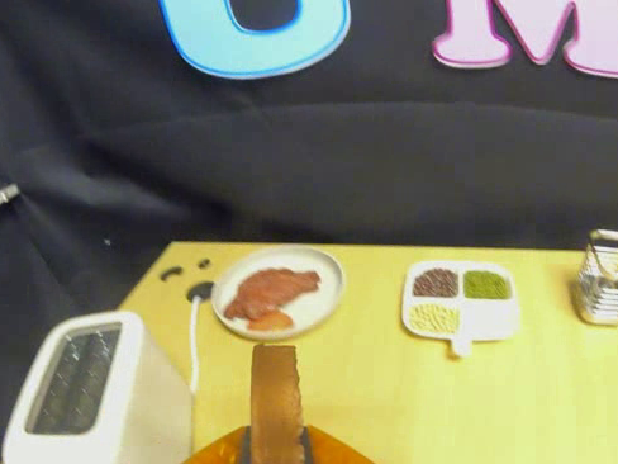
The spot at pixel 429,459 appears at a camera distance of 35 cm.
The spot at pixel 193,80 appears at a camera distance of 63 cm.
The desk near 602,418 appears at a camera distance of 33 cm.
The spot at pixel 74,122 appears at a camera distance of 73 cm.
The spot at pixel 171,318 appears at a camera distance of 62 cm.
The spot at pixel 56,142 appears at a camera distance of 77 cm.
